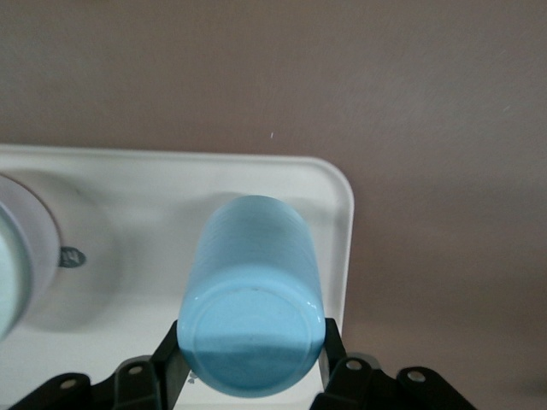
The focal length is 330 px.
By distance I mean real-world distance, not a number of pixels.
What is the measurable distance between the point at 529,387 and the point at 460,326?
90mm

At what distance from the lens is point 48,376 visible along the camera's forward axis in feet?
0.83

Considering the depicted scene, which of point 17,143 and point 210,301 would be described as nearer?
point 210,301

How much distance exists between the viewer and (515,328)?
269 millimetres

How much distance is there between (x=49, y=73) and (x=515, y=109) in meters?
0.31

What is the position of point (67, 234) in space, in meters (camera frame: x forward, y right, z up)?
(0.231, -0.146, -0.018)

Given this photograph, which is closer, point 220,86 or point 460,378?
point 220,86

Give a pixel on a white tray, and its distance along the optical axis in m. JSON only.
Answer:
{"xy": [155, 183], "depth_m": 0.227}

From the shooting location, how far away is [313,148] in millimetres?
228

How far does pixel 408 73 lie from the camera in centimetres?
22.1

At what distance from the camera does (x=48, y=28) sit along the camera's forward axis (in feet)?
0.67

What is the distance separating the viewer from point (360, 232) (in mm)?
244

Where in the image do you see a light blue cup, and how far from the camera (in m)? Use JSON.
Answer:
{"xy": [252, 299], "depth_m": 0.124}

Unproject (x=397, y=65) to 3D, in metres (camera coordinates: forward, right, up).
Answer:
(0.219, 0.080, 0.096)

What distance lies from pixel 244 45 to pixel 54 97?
0.418 feet

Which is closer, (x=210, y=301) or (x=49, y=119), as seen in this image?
(x=210, y=301)

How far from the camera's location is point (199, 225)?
0.770 ft

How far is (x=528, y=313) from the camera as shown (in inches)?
10.48

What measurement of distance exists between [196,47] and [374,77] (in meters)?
0.12
